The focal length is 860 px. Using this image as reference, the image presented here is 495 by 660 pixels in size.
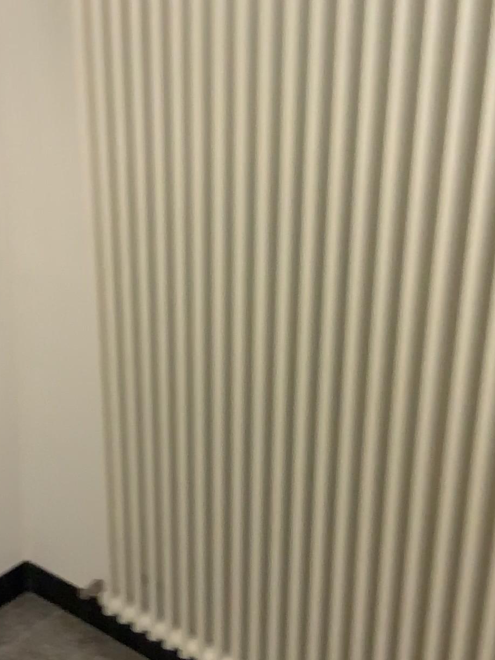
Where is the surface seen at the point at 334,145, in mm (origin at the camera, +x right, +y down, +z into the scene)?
(134, -284, 1325)

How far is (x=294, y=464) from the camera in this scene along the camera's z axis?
1.55m

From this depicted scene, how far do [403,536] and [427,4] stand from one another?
0.85m

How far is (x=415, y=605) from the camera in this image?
149 centimetres

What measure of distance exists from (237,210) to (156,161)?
0.20 meters

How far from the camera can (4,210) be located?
6.49 ft

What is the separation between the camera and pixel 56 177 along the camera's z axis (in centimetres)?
184

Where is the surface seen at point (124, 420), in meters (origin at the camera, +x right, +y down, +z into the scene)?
(-0.26, 0.19, 1.80)

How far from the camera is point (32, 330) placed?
204 cm

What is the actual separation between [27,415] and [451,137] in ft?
4.42

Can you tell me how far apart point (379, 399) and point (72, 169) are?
0.83 m

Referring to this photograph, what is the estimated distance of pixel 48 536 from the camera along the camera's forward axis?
223 centimetres

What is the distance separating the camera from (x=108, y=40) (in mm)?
1541

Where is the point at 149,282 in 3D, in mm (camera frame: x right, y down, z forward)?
(-189, -91, 1649)

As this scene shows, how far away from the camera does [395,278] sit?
1.34 metres

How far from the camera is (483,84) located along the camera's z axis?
1.15 m

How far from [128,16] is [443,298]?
0.74 meters
